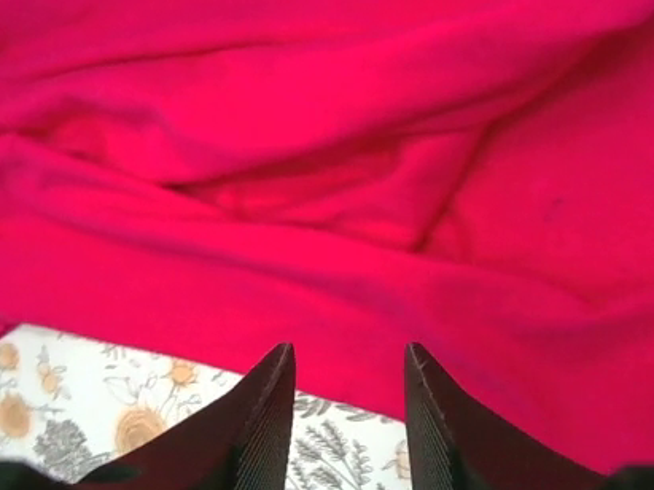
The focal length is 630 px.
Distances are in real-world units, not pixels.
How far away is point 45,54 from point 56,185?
0.075 metres

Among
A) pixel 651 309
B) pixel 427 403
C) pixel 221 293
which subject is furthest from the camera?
pixel 221 293

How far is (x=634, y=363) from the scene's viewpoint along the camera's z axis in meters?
0.249

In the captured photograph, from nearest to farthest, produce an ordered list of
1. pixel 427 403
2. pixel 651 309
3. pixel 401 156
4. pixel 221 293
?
pixel 427 403, pixel 651 309, pixel 401 156, pixel 221 293

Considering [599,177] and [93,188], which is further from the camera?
[93,188]

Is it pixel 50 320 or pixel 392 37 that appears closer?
pixel 392 37

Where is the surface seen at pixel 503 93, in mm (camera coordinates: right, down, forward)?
(71, -60, 249)

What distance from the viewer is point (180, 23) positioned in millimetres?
325

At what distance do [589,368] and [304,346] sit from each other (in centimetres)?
13.3

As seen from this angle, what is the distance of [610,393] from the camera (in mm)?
253

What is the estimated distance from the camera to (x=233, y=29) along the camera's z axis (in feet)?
1.036

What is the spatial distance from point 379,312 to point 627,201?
117mm

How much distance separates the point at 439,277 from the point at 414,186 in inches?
1.69

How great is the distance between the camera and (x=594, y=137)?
0.253 m

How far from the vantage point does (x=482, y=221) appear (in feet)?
0.896

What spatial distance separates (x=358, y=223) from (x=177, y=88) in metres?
0.113

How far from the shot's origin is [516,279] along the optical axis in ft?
0.871

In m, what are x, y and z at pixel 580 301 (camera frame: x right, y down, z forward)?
(0.106, 0.024, 0.257)

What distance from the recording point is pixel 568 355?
0.260 meters

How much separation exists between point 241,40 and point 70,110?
0.100 m

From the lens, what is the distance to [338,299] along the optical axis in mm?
300

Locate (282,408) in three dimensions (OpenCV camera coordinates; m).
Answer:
(-0.008, 0.028, 0.106)

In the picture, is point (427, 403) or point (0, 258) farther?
point (0, 258)
